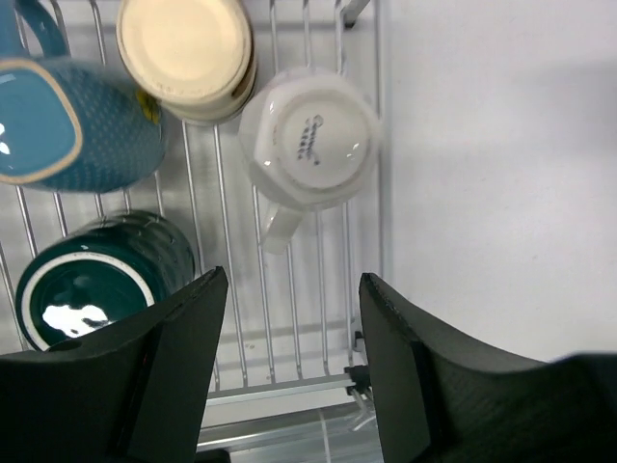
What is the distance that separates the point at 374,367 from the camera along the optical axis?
0.122 metres

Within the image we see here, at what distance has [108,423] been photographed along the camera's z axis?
0.065 m

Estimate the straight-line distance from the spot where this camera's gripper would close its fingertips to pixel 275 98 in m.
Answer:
0.083

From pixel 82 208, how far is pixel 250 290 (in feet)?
0.527

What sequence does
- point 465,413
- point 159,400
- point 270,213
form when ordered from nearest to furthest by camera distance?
1. point 465,413
2. point 159,400
3. point 270,213

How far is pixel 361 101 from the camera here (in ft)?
0.579

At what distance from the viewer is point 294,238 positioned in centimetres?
35.2

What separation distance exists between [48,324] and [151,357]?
165 mm

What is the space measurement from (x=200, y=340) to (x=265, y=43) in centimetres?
27.2

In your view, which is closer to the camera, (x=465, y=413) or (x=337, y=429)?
(x=465, y=413)

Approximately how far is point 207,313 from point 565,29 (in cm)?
41.5

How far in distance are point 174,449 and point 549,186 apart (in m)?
0.416

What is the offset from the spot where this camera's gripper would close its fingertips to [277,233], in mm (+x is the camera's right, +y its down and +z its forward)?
(-13, -18, 84)

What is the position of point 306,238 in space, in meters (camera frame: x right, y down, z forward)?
(-0.001, 0.004, 0.355)

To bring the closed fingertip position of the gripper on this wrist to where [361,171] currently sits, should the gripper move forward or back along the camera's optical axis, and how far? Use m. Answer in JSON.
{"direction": "forward", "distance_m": 0.035}

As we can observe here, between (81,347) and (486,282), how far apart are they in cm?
40.0

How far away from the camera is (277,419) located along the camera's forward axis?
15.48 inches

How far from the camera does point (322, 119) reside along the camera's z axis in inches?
6.95

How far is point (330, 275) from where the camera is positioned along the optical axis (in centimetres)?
36.7

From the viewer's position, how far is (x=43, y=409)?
0.053 meters

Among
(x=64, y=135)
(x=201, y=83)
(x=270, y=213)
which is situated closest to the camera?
(x=64, y=135)

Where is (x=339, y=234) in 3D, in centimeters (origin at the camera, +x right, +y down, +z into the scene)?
(3.1, 0.1, 35.9)

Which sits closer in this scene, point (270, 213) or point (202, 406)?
point (202, 406)

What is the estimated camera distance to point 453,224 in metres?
0.376

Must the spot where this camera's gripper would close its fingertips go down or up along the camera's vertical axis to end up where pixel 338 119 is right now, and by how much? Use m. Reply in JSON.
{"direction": "up", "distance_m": 0.072}

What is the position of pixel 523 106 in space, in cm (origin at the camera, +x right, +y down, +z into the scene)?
(20.9, -12.2, 35.9)

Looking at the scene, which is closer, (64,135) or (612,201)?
(64,135)
